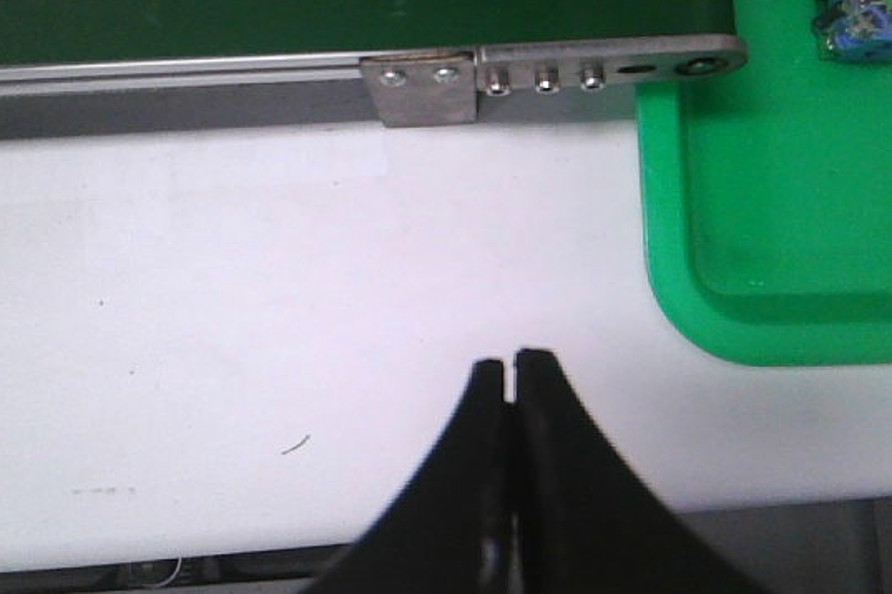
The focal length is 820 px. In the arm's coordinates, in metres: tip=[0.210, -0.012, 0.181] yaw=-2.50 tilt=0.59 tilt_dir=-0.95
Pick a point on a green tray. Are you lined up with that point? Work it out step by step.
Green tray: pixel (847, 214)
Going straight down, the gripper lands at: (519, 399)
Gap right in the image ≈ 0.120 m
Gap up in the image ≈ 0.064 m
Image right, in the arm's axes = (cos(yaw), sin(yaw)) = (cos(-2.50), sin(-2.50)) = (-0.801, -0.598)
Image up, in the arm's axes = (-sin(yaw), cos(yaw)) = (0.598, -0.801)
Move = gap right × image right + gap up × image up = 0.120 × (-0.801, -0.598) + 0.064 × (0.598, -0.801) = (-0.058, -0.123) m
New position = tip + move = (0.210, -0.012) + (-0.058, -0.123) = (0.152, -0.135) m
Distance to move = √((-0.058)² + (-0.123)²) = 0.136 m
Lined up (within 0.02 m)? 0.136 ≥ 0.02, so no
